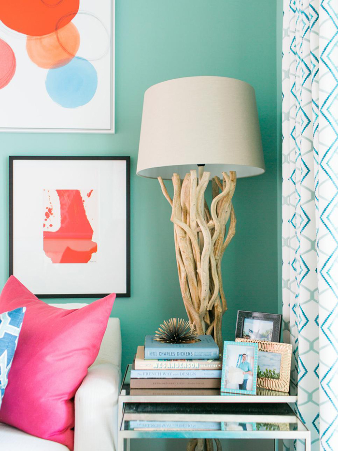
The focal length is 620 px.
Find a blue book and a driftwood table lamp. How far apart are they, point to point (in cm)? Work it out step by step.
Blue book: pixel (176, 373), depth ≈ 181.8 cm
Driftwood table lamp: pixel (219, 157), depth ≈ 189.6 cm
Difference in the image plane ≈ 65.2 cm
Depth difference = 189.6 - 181.8 = 7.8 cm
Distance = √(difference in the image plane² + depth difference²) = √(65.2² + 7.8²) = 65.7 cm
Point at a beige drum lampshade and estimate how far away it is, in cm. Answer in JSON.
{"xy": [200, 128], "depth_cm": 190.1}
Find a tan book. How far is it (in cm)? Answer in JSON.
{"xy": [175, 383], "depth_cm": 181.4}
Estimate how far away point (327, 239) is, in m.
1.634
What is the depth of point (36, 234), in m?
2.357
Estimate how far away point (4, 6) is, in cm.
235.9
